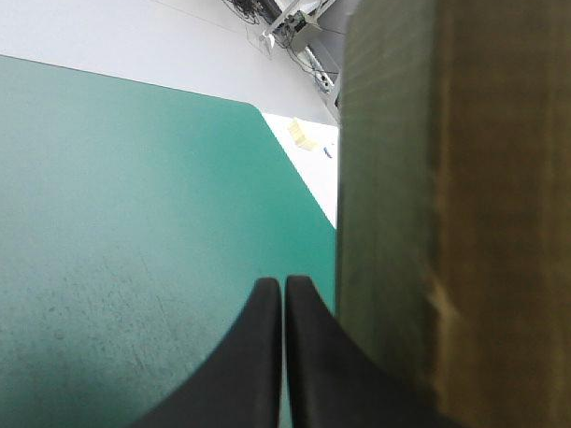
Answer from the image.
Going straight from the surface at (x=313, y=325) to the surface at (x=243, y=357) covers 1.7 centimeters.
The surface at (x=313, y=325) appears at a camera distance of 9.2 centimeters.
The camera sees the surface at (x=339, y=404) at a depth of 6.7 centimeters.
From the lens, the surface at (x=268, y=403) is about 6.9 centimeters away.
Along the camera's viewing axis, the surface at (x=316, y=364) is 7.8 centimeters out.
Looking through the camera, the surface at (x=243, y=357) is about 8.1 centimeters away.
